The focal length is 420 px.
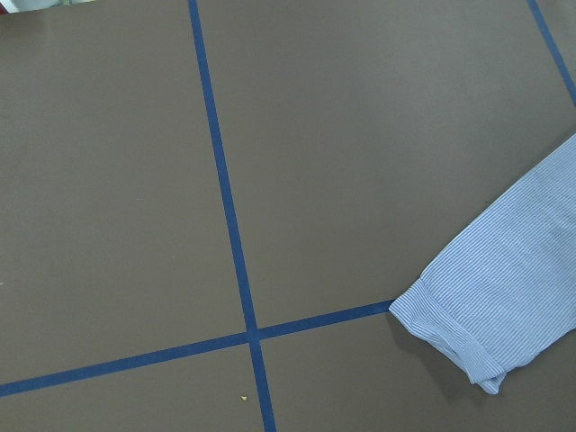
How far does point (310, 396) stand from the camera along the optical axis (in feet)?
1.221

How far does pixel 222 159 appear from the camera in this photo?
16.90 inches

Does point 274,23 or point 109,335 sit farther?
point 274,23

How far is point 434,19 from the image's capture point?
487 millimetres

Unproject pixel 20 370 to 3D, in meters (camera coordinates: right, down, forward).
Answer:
(-0.237, 0.134, 0.368)

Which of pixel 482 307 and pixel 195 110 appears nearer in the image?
pixel 482 307

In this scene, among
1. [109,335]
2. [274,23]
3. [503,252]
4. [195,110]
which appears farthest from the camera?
[274,23]

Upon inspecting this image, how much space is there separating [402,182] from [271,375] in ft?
0.752

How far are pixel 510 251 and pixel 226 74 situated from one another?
34.6 centimetres

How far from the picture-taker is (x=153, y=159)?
0.426 m

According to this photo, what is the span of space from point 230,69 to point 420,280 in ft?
0.975

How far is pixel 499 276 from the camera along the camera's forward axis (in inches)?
15.90

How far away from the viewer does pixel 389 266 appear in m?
0.407

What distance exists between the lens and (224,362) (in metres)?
0.377

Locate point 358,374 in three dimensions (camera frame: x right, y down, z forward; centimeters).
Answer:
(6.3, 14.2, 37.9)

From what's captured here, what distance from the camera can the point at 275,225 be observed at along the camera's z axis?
413mm

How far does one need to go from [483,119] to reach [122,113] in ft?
1.266

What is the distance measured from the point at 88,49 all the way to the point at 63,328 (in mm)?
297

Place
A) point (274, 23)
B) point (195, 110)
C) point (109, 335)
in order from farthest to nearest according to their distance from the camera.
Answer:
point (274, 23) > point (195, 110) > point (109, 335)

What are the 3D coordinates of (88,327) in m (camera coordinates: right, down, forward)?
(-0.182, 0.099, 0.380)

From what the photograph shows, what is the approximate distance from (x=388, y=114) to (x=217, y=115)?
183 millimetres

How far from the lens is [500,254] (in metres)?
0.410
